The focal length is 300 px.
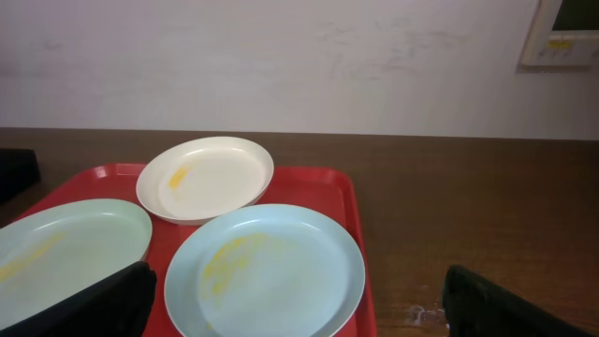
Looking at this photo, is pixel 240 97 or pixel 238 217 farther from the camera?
pixel 240 97

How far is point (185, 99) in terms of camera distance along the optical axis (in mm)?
616

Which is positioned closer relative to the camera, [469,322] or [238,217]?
[469,322]

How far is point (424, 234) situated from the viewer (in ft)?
1.183

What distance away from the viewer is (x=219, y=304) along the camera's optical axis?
0.898 ft

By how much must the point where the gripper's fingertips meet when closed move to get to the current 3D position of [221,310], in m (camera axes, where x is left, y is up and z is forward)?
(0.067, -0.093, 0.174)

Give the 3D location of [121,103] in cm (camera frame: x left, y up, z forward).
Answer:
(36.6, 13.3, 62.9)

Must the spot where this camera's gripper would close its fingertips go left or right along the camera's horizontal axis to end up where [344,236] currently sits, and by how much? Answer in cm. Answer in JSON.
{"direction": "right", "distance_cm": 5.2}

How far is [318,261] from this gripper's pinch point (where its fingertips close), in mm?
230

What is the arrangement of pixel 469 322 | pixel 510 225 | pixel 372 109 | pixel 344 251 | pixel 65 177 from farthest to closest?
pixel 372 109
pixel 65 177
pixel 510 225
pixel 344 251
pixel 469 322

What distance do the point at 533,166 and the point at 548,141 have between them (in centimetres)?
13.7

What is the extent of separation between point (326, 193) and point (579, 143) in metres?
0.535

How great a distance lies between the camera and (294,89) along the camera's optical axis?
1.939 feet

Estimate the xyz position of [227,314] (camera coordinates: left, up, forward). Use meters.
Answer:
(0.061, -0.129, 0.266)

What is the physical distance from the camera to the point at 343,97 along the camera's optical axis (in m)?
0.593

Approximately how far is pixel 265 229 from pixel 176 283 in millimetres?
112

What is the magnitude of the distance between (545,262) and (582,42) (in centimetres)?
43.0

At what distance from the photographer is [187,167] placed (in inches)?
18.42

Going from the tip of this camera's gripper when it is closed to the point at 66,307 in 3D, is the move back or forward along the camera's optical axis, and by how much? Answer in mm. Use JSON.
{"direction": "back", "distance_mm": 30}

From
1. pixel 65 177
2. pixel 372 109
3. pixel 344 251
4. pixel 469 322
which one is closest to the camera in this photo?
pixel 469 322

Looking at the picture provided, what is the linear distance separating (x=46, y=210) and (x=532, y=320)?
1.554ft

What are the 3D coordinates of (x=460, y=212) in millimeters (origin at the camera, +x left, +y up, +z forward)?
(-216, -60, 396)

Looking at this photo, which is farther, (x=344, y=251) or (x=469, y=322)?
(x=344, y=251)

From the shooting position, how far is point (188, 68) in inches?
23.00

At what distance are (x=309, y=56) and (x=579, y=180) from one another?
1.584ft

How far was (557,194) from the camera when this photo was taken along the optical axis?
433 millimetres

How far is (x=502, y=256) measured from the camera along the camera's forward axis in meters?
0.329
